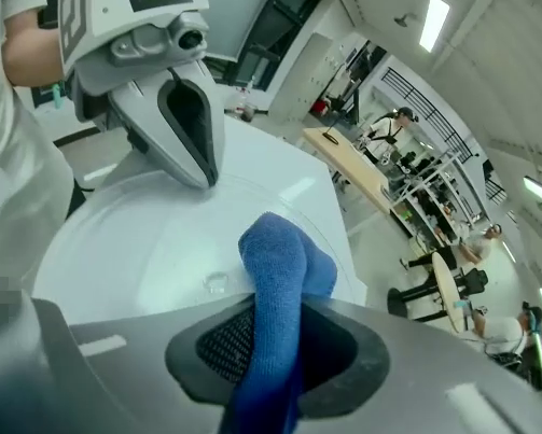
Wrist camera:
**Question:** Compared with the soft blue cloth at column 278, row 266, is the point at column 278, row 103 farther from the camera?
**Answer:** Yep

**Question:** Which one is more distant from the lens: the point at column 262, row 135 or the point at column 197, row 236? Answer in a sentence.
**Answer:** Measured from the camera, the farther of the point at column 262, row 135 and the point at column 197, row 236 is the point at column 262, row 135.

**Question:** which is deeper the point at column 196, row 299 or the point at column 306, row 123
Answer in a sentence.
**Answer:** In this photo, of the point at column 196, row 299 and the point at column 306, row 123, the more distant one is the point at column 306, row 123.

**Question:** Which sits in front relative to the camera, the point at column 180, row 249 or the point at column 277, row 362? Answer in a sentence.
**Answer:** Of the point at column 180, row 249 and the point at column 277, row 362, the lower depth value goes to the point at column 277, row 362.

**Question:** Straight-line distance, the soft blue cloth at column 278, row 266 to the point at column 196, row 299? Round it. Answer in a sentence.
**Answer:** Between the soft blue cloth at column 278, row 266 and the point at column 196, row 299, the distance is 0.07 m.

